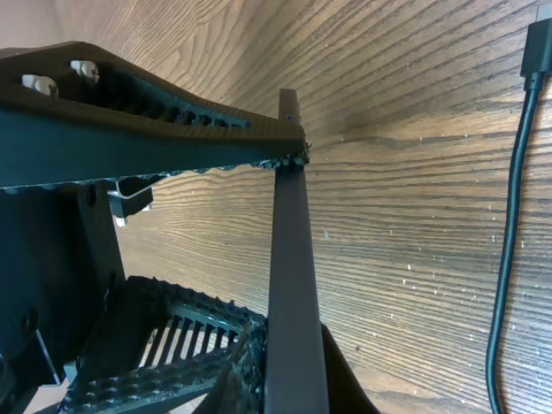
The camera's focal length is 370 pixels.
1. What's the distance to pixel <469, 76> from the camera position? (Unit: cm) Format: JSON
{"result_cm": 16.6}
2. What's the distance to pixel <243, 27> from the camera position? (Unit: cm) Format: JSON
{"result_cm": 29.3}
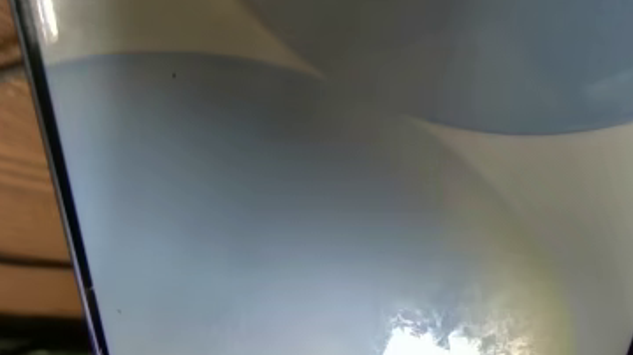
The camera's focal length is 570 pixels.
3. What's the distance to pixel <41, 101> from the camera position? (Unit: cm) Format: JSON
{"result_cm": 6.7}
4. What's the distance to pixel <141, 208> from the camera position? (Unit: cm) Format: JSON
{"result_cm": 7.1}
